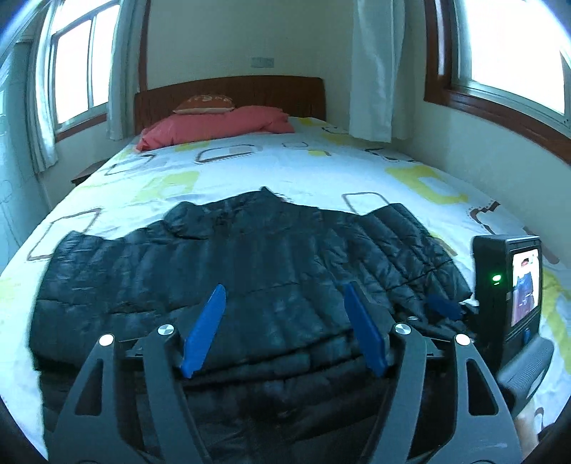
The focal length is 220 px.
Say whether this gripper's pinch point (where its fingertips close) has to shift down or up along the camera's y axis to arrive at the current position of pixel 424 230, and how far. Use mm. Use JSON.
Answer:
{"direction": "up", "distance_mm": 36}

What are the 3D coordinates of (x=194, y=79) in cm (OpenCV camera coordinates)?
(-68.2, -112.5, 124.0)

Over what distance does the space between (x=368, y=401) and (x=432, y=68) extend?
1015 millimetres

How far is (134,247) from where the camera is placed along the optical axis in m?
0.264

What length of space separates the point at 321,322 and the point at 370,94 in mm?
770

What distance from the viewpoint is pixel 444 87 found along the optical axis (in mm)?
548

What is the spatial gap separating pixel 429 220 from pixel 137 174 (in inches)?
34.35

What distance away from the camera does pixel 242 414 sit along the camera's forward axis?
122 millimetres

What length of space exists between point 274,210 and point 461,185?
2.129 feet

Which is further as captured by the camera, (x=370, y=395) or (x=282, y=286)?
(x=282, y=286)

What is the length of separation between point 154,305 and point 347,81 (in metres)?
1.607

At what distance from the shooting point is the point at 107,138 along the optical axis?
1187mm

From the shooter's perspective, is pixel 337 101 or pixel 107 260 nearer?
pixel 107 260

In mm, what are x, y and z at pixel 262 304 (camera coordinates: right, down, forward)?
(-25, 75, 215)

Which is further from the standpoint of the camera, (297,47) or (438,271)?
(297,47)

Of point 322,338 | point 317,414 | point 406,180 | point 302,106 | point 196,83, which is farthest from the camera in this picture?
point 302,106

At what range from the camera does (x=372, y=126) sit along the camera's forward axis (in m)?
0.694

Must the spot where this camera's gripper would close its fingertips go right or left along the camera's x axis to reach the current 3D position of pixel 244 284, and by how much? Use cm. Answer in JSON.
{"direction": "left", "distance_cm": 4.7}

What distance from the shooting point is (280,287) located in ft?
0.772

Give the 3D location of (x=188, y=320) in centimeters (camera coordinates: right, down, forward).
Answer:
(-4.0, 3.7, 7.9)

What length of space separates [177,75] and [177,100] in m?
0.230

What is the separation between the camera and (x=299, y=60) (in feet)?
4.469

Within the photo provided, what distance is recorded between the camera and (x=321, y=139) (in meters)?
0.983

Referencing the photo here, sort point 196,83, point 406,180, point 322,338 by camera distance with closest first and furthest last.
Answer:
point 322,338 → point 406,180 → point 196,83

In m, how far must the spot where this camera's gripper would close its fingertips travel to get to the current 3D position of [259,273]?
0.126

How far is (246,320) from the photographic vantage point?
199 millimetres

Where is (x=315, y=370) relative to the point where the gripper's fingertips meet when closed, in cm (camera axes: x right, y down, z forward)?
(2.4, 8.2, 2.7)
